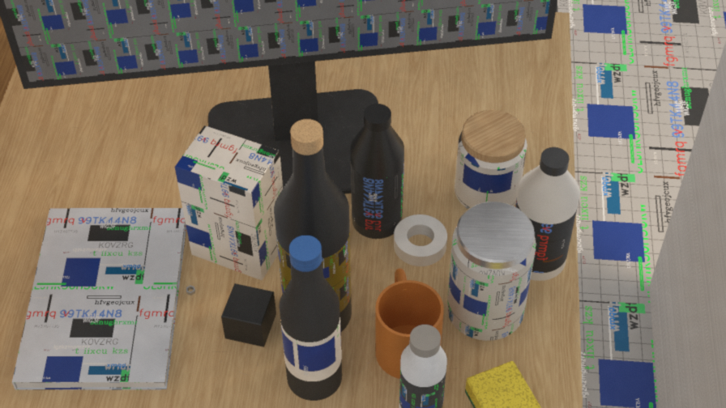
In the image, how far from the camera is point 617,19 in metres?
2.61

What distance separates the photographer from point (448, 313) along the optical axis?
1.33m

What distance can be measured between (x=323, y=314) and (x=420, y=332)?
9.6 centimetres

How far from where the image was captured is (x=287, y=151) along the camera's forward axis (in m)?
1.48

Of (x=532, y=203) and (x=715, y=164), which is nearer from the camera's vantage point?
(x=532, y=203)

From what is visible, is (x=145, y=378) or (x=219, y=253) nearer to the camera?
(x=145, y=378)

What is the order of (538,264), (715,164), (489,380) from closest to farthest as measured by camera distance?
1. (489,380)
2. (538,264)
3. (715,164)

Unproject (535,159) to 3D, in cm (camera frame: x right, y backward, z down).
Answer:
(21.5, -148.7, -5.6)

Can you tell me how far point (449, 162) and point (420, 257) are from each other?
0.17 meters

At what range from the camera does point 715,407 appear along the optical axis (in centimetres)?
161.6

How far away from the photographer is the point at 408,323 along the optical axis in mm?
1325

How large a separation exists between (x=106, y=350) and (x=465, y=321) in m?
0.39

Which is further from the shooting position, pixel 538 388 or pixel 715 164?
pixel 715 164

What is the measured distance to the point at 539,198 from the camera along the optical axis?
127.2cm

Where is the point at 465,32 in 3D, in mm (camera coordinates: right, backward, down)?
(119, -1379, -198)

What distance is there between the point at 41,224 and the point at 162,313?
214 millimetres

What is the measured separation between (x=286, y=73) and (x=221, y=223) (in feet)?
0.68

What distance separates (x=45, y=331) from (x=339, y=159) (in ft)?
1.34

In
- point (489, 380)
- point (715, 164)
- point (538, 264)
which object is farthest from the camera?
point (715, 164)

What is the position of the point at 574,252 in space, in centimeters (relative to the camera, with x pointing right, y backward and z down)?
(24.8, -139.4, 5.7)

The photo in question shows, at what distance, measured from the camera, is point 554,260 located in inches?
52.88

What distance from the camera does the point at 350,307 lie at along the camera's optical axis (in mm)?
1321

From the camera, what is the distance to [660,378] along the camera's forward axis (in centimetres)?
199.8
